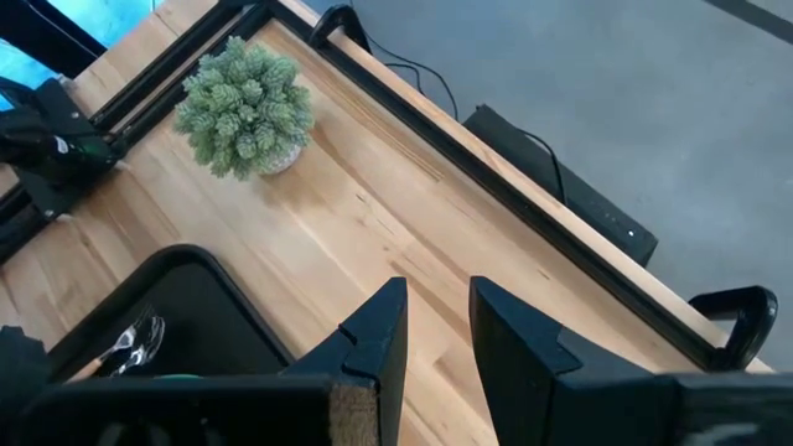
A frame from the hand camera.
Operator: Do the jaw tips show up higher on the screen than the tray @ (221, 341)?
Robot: Yes.
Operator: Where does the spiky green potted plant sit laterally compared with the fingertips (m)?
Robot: Estimate: 0.178 m to the left.
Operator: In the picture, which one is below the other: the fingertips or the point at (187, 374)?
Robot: The point at (187, 374) appears below the fingertips in the picture.
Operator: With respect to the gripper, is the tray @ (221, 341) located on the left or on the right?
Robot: Easy: left.
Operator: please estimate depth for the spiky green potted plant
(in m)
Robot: Looks like 0.416 m.
